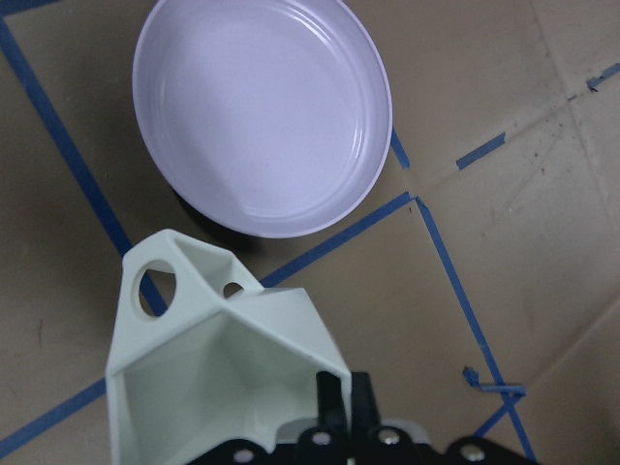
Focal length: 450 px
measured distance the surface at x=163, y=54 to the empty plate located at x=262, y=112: 8.0 cm
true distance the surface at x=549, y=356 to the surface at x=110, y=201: 45.5 cm
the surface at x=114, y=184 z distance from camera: 30.2 cm
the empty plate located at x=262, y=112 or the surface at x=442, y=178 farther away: the surface at x=442, y=178
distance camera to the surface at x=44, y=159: 28.5 cm
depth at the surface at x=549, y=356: 48.0 cm
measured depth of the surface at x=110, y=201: 30.1 cm
